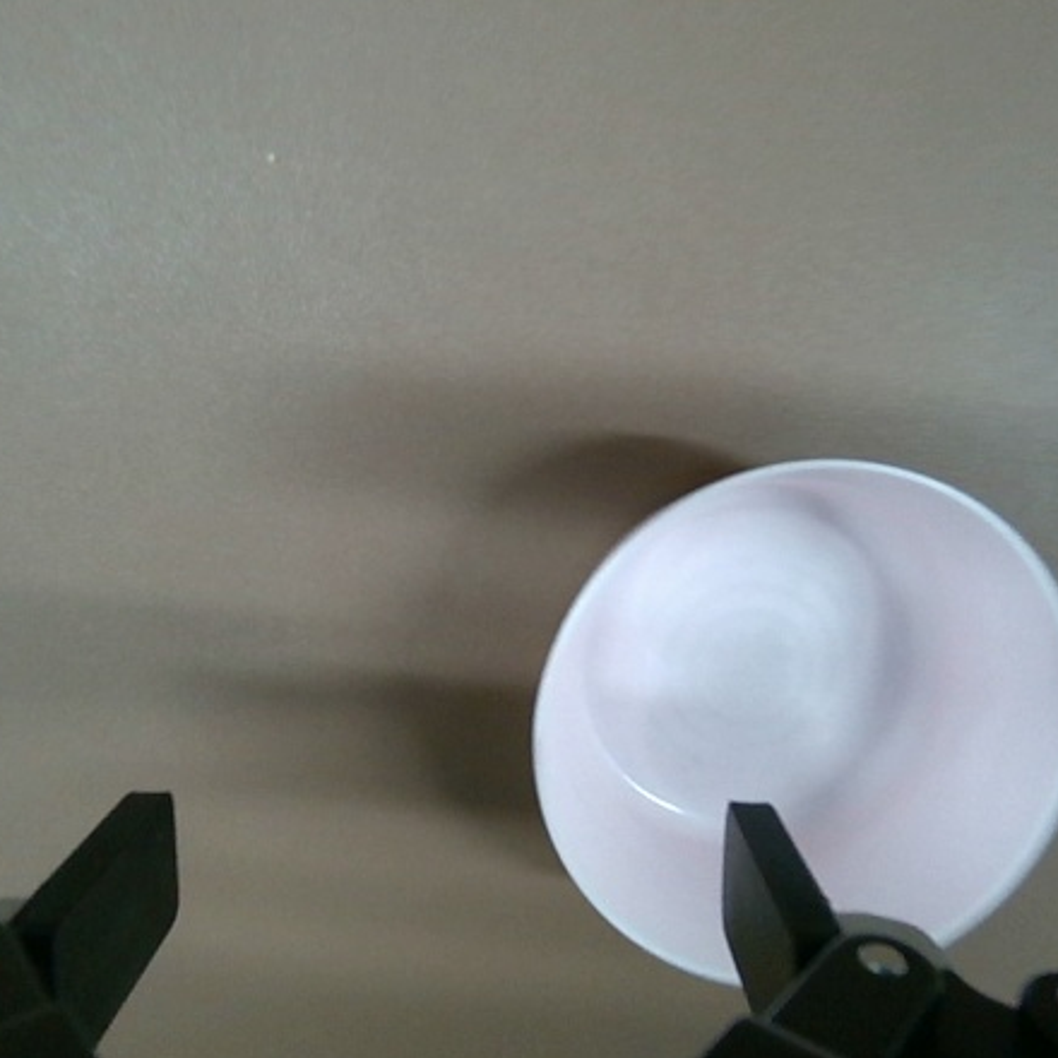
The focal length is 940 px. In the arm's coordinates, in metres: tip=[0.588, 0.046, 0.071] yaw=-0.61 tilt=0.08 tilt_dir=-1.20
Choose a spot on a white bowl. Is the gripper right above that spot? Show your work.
White bowl: pixel (830, 643)
Where the gripper would land: (451, 711)
Gap right in the picture ≈ 0.097 m
Gap up in the picture ≈ 0.015 m
Picture right, in the arm's axes = (cos(yaw), sin(yaw)) = (cos(-0.61), sin(-0.61)) = (0.820, -0.573)
Picture up, in the arm's axes = (-sin(yaw), cos(yaw)) = (0.573, 0.820)
Move = gap right × picture right + gap up × picture up = 0.097 × (0.820, -0.573) + 0.015 × (0.573, 0.820) = (0.088, -0.043) m
New position = tip + move = (0.588, 0.046) + (0.088, -0.043) = (0.676, 0.003) m
Distance to move = √(0.088² + (-0.043)²) = 0.098 m
Lined up (within 0.02 m)? 0.098 ≥ 0.02, so no
